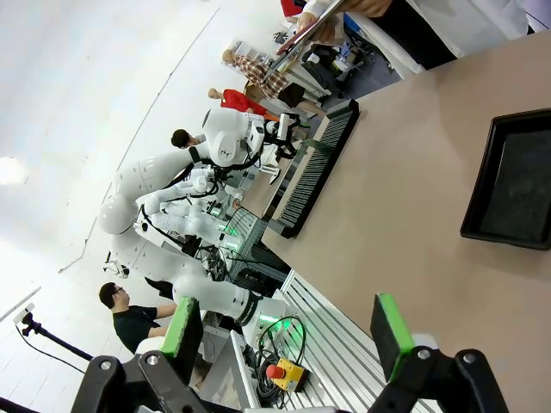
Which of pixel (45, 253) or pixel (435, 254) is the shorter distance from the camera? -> pixel (435, 254)
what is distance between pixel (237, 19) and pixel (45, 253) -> 5.03 meters
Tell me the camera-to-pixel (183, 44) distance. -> 4.48 meters
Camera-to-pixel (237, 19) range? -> 4.57 meters
